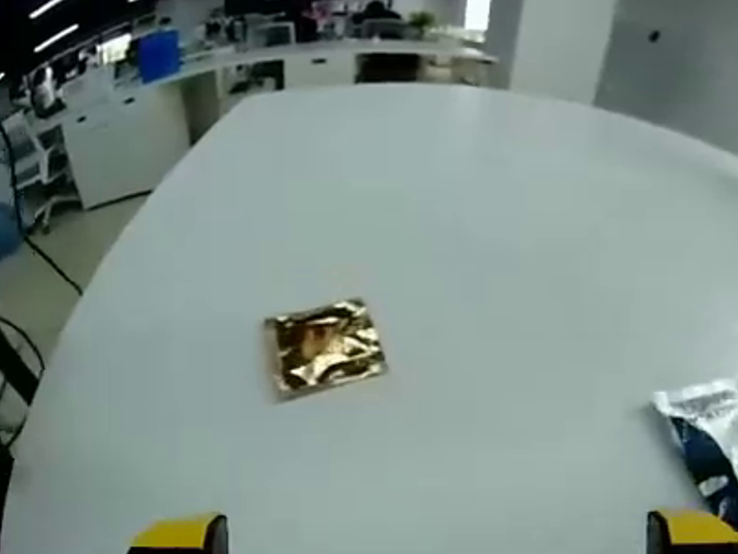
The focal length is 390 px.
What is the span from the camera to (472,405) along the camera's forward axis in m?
0.18

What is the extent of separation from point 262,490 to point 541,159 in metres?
0.50

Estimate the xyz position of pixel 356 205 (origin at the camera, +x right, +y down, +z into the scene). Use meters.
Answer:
(-0.013, -0.067, 0.358)

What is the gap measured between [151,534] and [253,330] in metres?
0.16

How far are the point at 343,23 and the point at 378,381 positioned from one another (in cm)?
418.2

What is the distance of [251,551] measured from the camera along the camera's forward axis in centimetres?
13.0

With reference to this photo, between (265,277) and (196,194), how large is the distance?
208 mm

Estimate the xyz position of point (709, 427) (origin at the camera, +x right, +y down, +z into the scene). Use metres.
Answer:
(0.200, 0.080, 0.151)

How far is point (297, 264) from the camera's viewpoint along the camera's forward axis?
0.943 ft

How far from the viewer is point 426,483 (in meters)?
0.15

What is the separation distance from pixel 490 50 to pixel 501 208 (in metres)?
2.78

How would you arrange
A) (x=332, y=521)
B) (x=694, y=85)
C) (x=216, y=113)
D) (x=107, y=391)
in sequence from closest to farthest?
1. (x=332, y=521)
2. (x=107, y=391)
3. (x=694, y=85)
4. (x=216, y=113)

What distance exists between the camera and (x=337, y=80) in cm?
199.4

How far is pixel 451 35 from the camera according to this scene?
3931 mm

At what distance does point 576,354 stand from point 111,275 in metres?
0.38

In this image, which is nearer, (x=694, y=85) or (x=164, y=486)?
(x=164, y=486)

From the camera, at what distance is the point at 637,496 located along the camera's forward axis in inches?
5.22

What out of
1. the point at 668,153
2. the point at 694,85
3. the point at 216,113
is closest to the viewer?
the point at 668,153

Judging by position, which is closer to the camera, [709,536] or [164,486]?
[709,536]

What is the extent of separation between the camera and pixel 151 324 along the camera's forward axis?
24.4 cm

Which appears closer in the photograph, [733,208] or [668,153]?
[733,208]

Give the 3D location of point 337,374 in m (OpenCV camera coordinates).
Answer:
(-0.017, 0.052, 0.205)

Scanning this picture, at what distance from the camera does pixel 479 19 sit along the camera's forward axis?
13.026ft
